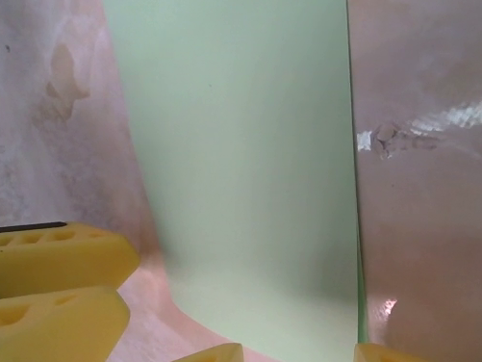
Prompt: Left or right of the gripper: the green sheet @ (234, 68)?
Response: left

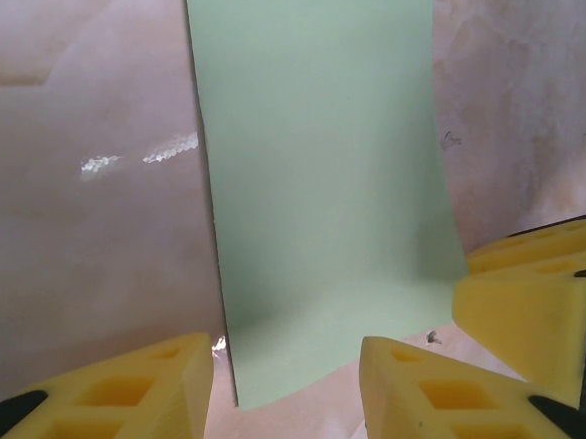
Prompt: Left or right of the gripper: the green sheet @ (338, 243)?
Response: right

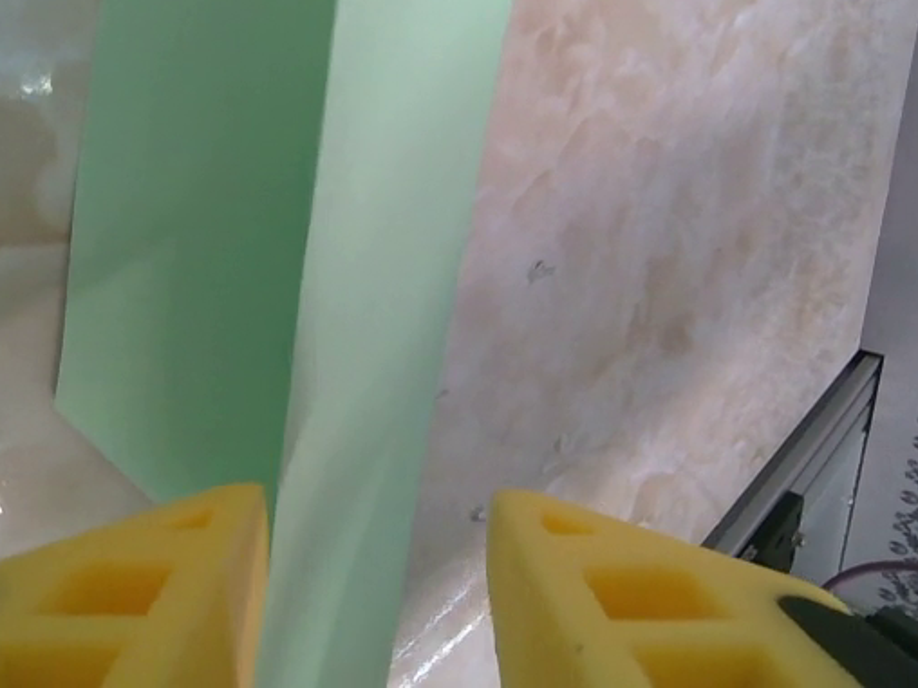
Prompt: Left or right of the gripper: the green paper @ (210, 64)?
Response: left

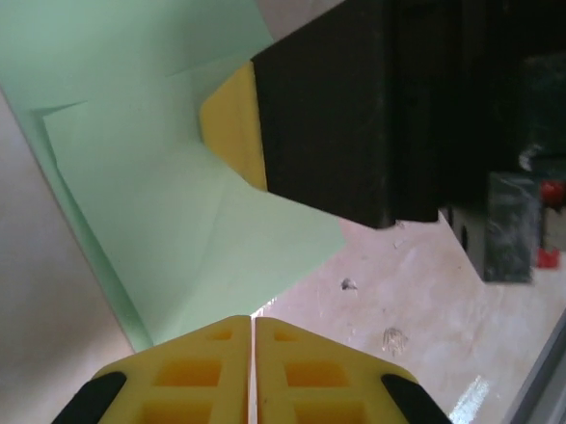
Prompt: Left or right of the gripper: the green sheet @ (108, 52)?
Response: left

